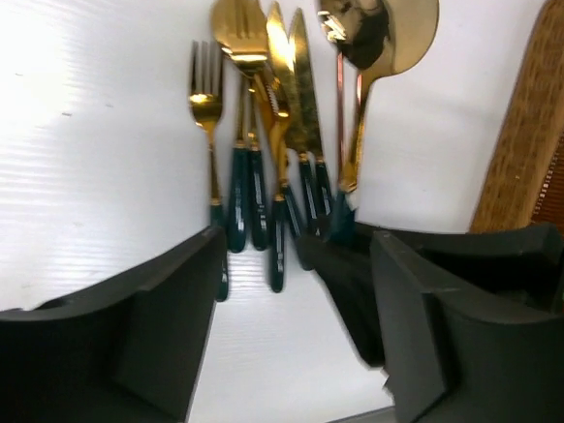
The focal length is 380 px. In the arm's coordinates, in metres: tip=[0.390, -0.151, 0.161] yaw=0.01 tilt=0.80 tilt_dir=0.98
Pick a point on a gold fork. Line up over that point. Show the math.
Gold fork: pixel (207, 60)
Where the gripper would land: (201, 174)
Gap right in the image: about 0.008 m
Gap up in the image: about 0.077 m
Image right, in the arm's axes = (cos(yaw), sin(yaw)) = (cos(0.01), sin(0.01)) = (1.000, 0.010)
Image up, in the arm's axes = (-sin(yaw), cos(yaw)) = (-0.010, 1.000)
Move = gap right * image right + gap up * image up = 0.008 * (1.000, 0.010) + 0.077 * (-0.010, 1.000) = (0.007, 0.077) m
Target = tip + move = (0.390, -0.151) + (0.007, 0.077) = (0.397, -0.074) m
Distance to move = sqrt(0.007^2 + 0.077^2) = 0.077 m
Lined up to begin with (within 0.02 m)? 0.077 >= 0.02, so no
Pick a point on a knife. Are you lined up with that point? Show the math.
Knife: pixel (297, 40)
Where the gripper would land: (201, 174)
Gap right in the image: about 0.075 m
Gap up in the image: about 0.094 m
Image right, in the arm's axes = (cos(yaw), sin(yaw)) = (cos(0.01), sin(0.01)) = (1.000, 0.010)
Image up, in the arm's axes = (-sin(yaw), cos(yaw)) = (-0.010, 1.000)
Move = gap right * image right + gap up * image up = 0.075 * (1.000, 0.010) + 0.094 * (-0.010, 1.000) = (0.074, 0.095) m
Target = tip + move = (0.390, -0.151) + (0.074, 0.095) = (0.464, -0.056) m
Distance to move = sqrt(0.074^2 + 0.095^2) = 0.120 m
Lined up (within 0.02 m)? 0.120 >= 0.02, so no
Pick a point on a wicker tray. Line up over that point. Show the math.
Wicker tray: pixel (560, 193)
Where the gripper would land: (201, 174)
Gap right in the image: about 0.405 m
Gap up in the image: about -0.054 m
Image right, in the arm's axes = (cos(yaw), sin(yaw)) = (cos(0.01), sin(0.01)) = (1.000, 0.010)
Image up, in the arm's axes = (-sin(yaw), cos(yaw)) = (-0.010, 1.000)
Move = gap right * image right + gap up * image up = 0.405 * (1.000, 0.010) + (-0.054) * (-0.010, 1.000) = (0.406, -0.050) m
Target = tip + move = (0.390, -0.151) + (0.406, -0.050) = (0.796, -0.201) m
Distance to move = sqrt(0.406^2 + (-0.050)^2) = 0.409 m
Lined up to begin with (within 0.02 m)? 0.409 >= 0.02, so no
